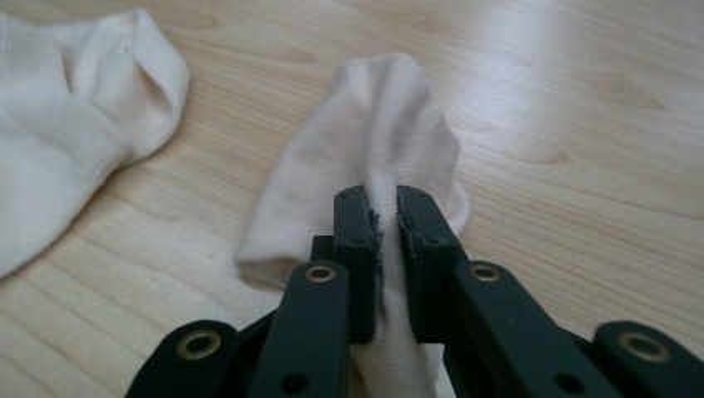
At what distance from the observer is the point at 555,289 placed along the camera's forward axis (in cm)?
11.6

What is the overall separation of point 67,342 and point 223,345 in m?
0.063

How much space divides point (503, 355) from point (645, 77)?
8.55 inches

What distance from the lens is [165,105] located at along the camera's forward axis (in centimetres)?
12.8

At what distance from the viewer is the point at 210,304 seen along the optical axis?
9.9 cm

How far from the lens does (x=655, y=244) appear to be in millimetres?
131

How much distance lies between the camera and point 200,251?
0.107 metres

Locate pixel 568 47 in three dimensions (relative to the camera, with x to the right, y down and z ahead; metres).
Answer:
(0.121, -0.084, 0.199)

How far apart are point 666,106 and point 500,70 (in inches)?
3.40

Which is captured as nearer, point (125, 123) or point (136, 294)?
point (136, 294)

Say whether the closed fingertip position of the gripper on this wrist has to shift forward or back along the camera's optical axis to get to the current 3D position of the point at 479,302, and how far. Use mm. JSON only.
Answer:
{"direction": "back", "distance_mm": 52}

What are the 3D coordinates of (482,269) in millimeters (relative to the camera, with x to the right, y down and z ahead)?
(25, 14, 69)

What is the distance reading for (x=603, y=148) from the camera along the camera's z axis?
157 millimetres

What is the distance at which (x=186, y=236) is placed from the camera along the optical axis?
0.109 meters

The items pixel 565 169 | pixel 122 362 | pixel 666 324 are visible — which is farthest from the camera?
pixel 565 169

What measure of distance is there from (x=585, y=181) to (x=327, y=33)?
13.3 centimetres

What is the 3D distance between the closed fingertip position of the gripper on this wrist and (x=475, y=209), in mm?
38

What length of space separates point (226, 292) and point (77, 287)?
0.129ft

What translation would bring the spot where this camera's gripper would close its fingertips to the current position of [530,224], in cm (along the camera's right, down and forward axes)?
(5.5, 0.3, 1.6)

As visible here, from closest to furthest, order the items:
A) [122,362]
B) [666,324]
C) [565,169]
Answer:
1. [122,362]
2. [666,324]
3. [565,169]

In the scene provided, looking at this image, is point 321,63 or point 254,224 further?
point 321,63

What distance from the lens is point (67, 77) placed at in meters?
0.129

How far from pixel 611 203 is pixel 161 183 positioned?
6.50 inches

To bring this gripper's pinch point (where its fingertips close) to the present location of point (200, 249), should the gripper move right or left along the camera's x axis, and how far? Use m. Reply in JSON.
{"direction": "left", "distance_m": 0.054}

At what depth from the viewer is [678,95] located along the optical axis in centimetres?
18.8

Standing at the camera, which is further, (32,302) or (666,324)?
(666,324)

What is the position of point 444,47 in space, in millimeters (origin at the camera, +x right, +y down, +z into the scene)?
(47, -77, 183)
